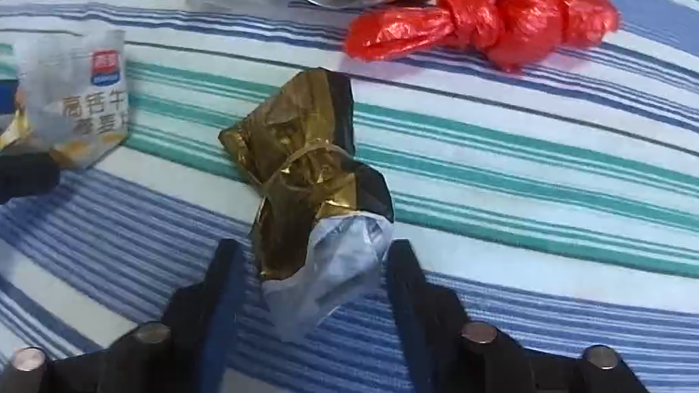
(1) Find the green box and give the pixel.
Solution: No green box in view, so I can't say.
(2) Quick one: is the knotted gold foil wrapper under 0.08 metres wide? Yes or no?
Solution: yes
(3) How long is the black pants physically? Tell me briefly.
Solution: I don't see the black pants anywhere in the frame.
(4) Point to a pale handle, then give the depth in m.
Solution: I can't answer that: there isn't a pale handle in the photo.
